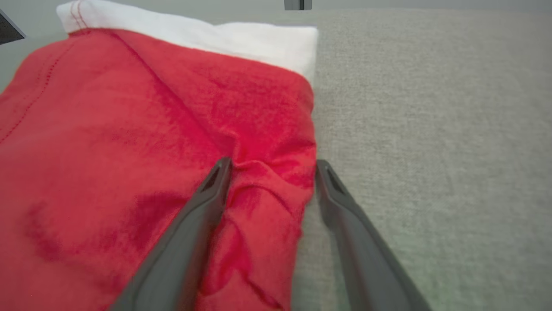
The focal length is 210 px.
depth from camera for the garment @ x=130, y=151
9.3cm.
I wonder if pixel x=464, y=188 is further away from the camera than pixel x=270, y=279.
Yes.
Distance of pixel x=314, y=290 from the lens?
7.3cm.
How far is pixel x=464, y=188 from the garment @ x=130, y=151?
14.7cm.
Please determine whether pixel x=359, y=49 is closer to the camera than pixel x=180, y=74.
No.
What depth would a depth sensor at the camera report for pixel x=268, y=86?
9.2cm.
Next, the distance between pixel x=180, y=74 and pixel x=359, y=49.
12.8cm.
